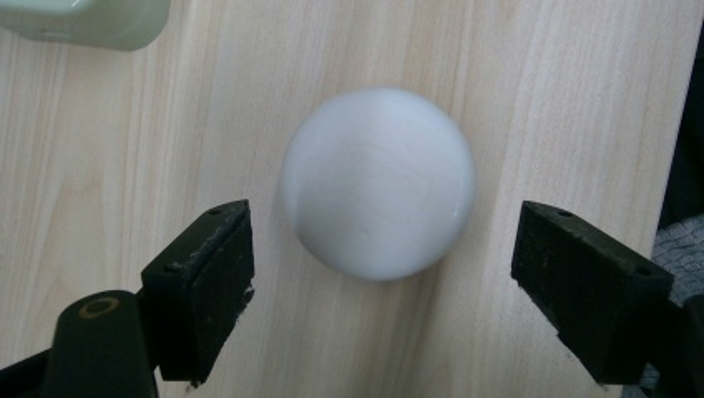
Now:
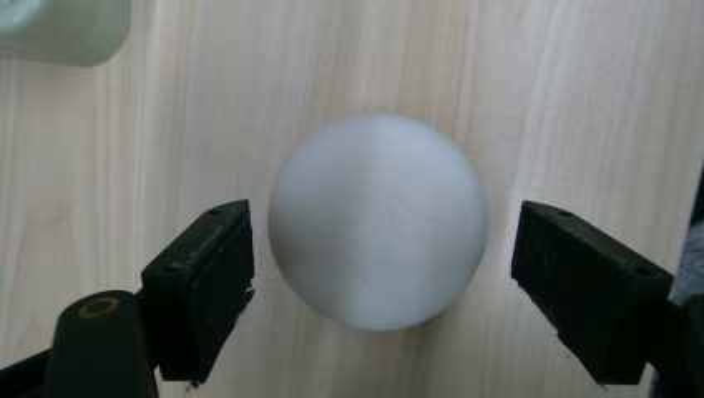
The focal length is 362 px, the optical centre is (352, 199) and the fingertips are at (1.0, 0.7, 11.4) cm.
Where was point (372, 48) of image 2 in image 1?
[379, 40]
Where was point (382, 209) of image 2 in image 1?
[382, 167]
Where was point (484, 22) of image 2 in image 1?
[478, 20]
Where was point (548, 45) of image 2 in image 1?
[535, 40]
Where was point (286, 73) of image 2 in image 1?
[302, 60]
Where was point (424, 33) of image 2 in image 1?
[425, 29]
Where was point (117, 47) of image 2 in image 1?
[155, 33]
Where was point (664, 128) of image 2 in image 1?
[639, 116]
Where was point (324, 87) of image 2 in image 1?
[336, 72]
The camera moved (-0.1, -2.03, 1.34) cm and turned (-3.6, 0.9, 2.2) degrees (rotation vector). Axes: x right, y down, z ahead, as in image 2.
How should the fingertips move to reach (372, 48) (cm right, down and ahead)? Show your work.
Same point in image 1: (379, 40)
Lens distortion: small
Without the rotation = (379, 40) rotated by (3.6, -0.9, -2.2) degrees = (367, 11)
Parallax in y = 11 - 48 = -37 px
Pixels from centre = 11 - 199 = -188 px
Depth = (focal length × move down - pixels from centre × move ahead) / parallax = (362 × (-2.03) - (-188) × 1.34) / (-37) = (-734.86 - (-251.92)) / (-37) = -482.94 / (-37) = 13.1 cm
Right of the camera = (x - centre x) × depth / focal length = (372 - 352) × 13.1 / 362 = 0.7 cm
Down from the camera = (y - centre y) × depth / focal length = (48 - 199) × 13.1 / 362 = -5.5 cm
From the fingertips = (right, down, depth) - fingertips = (0.7, -5.5, 13.1) - (1.0, 0.7, 11.4) = (-0.3, -6.2, 1.7) cm
Between the fingers? no
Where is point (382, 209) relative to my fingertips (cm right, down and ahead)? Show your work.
Same point in image 1: (382, 167)
Lens distortion: small
Without the rotation = (382, 167) rotated by (3.6, -0.9, -2.2) degrees = (375, 143)
Parallax in y = 143 - 209 = -66 px
Pixels from centre = 143 - 199 = -56 px
Depth = (focal length × move down - pixels from centre × move ahead) / parallax = (362 × (-2.03) - (-56) × 1.34) / (-66) = (-734.86 - (-75.04)) / (-66) = -659.82 / (-66) = 10.0 cm
Right of the camera = (x - centre x) × depth / focal length = (382 - 352) × 10.0 / 362 = 0.8 cm
Down from the camera = (y - centre y) × depth / focal length = (209 - 199) × 10.0 / 362 = 0.3 cm
From the fingertips = (right, down, depth) - fingertips = (0.8, 0.3, 10.0) - (1.0, 0.7, 11.4) = (-0.2, -0.4, -1.4) cm
Between the fingers? yes
